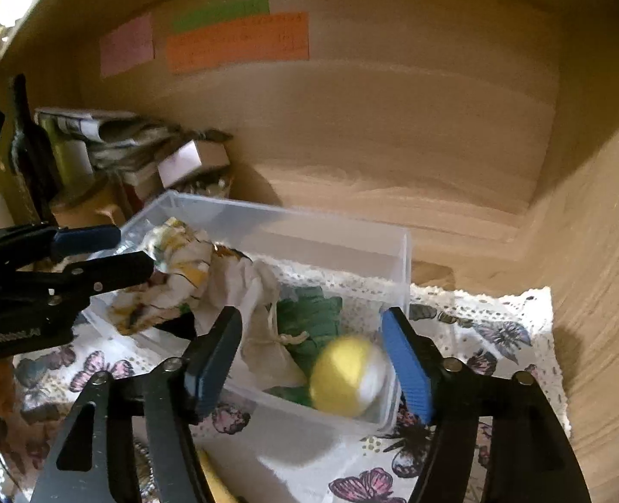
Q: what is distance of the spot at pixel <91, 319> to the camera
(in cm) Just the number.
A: 16.7
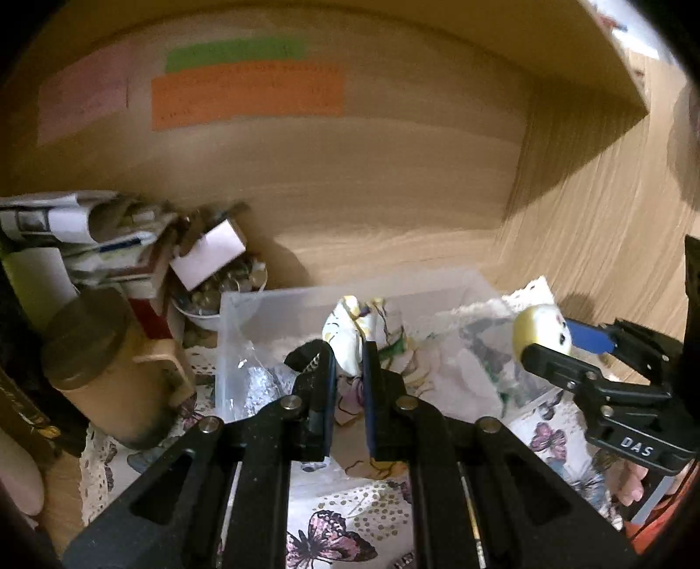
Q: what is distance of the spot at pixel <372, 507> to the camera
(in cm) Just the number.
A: 14.3
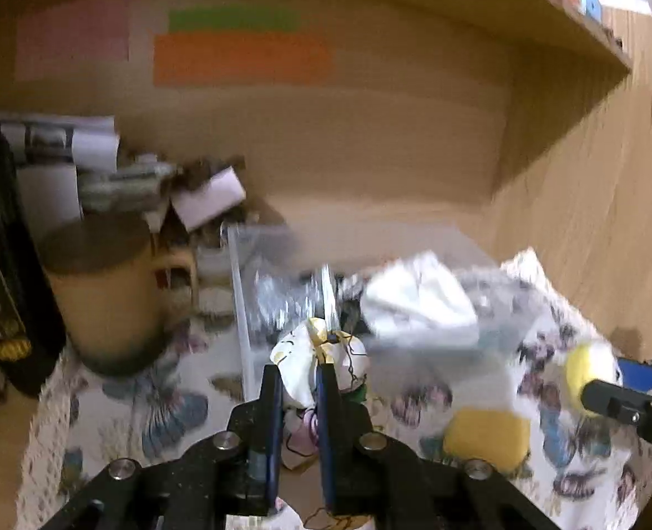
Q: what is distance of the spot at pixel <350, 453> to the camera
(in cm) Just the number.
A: 7.5
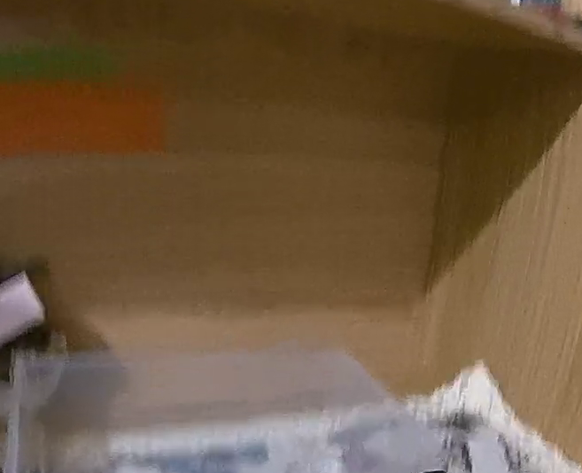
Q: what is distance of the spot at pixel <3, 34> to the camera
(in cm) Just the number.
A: 37.6
